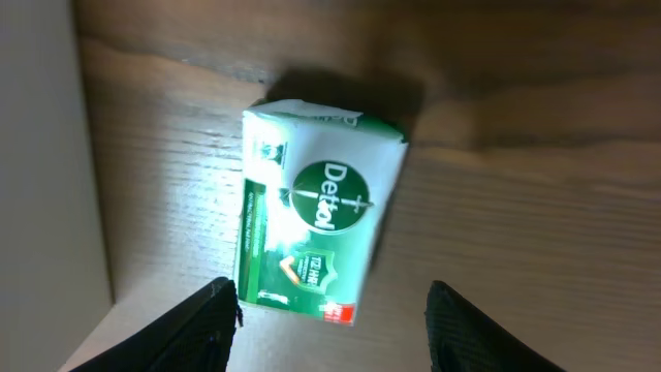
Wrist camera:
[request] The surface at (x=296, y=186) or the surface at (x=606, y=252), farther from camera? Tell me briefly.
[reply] I'd go with the surface at (x=606, y=252).
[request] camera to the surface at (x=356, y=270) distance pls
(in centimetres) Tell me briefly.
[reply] Roughly 12.9 centimeters from the viewpoint.
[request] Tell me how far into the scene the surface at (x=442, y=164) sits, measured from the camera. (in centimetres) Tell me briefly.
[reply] 13.9 centimeters, roughly.
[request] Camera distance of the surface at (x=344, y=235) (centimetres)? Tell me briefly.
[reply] Around 12.2 centimeters.
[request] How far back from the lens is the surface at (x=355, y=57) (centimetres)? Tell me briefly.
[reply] Roughly 12.4 centimeters.
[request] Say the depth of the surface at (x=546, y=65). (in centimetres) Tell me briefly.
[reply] Somewhere near 12.0 centimeters.
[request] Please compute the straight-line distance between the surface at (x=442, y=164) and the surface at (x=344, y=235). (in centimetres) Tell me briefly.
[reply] They're about 5.2 centimeters apart.
